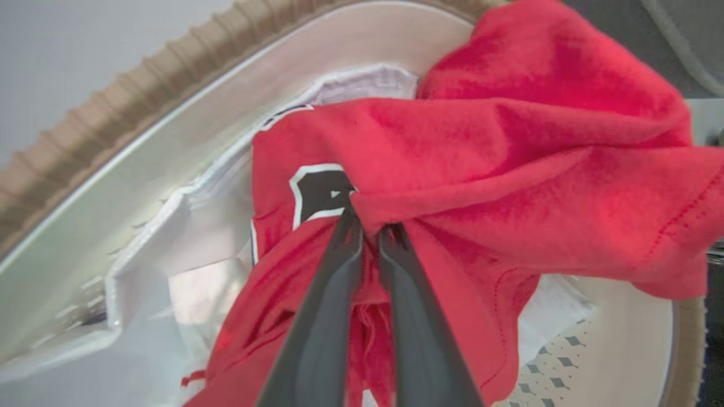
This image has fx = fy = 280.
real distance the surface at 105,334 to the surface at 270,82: 134 mm
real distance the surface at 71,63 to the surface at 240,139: 186 mm
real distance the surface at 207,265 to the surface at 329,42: 129 mm
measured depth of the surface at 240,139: 134 mm
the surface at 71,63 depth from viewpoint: 191 mm
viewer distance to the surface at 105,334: 114 mm
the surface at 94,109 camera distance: 83 mm
